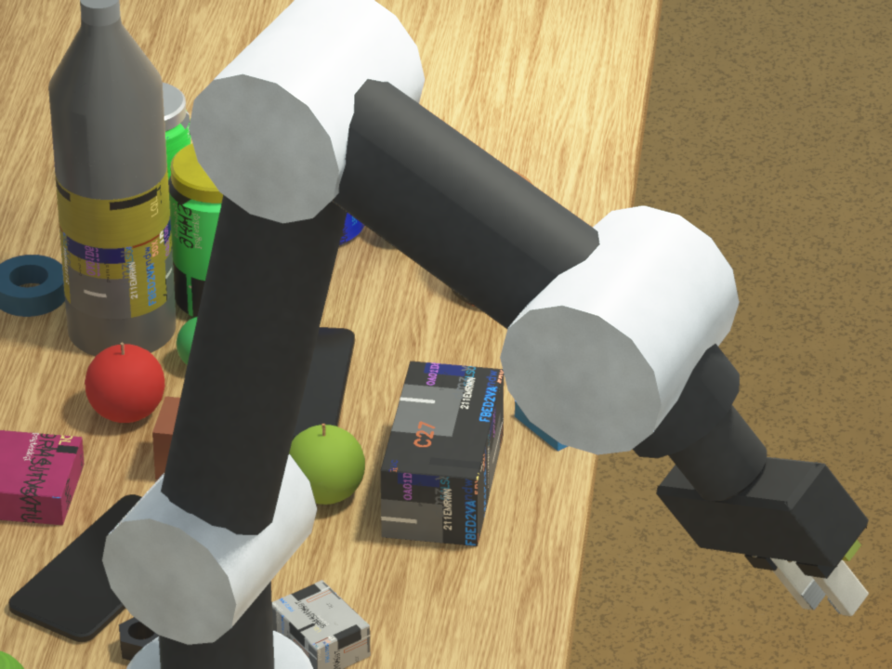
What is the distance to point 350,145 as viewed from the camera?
2319mm

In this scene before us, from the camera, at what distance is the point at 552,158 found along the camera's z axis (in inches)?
129.92

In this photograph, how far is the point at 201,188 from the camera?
3.031m

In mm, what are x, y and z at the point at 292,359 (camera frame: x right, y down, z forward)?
(-99, 16, 2476)

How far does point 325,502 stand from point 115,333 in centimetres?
26.2

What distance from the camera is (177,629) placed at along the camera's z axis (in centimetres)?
261.3

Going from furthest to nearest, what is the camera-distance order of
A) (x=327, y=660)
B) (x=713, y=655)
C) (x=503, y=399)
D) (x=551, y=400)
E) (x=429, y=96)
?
(x=713, y=655) > (x=429, y=96) > (x=503, y=399) > (x=327, y=660) > (x=551, y=400)

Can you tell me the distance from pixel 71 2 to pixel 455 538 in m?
0.852

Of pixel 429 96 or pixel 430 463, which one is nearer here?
pixel 430 463

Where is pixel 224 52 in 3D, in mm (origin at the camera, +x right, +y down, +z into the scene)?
(-198, -253, 3439)

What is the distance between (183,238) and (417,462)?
32.9cm

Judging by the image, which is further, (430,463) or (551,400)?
(430,463)

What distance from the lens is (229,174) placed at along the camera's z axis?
2359 mm

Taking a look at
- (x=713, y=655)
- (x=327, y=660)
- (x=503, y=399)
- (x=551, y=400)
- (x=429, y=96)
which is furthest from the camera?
(x=713, y=655)

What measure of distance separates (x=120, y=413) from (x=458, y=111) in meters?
0.529

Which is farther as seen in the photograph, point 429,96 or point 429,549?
point 429,96

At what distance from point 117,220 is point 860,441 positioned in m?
1.400

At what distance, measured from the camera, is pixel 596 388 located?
224.7cm

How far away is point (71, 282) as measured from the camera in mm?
3048

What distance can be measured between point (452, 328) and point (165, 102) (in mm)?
316

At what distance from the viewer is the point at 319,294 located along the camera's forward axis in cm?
244.9

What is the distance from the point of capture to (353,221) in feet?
10.455

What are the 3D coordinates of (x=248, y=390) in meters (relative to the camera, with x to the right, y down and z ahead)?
(-0.128, 0.036, 2.485)
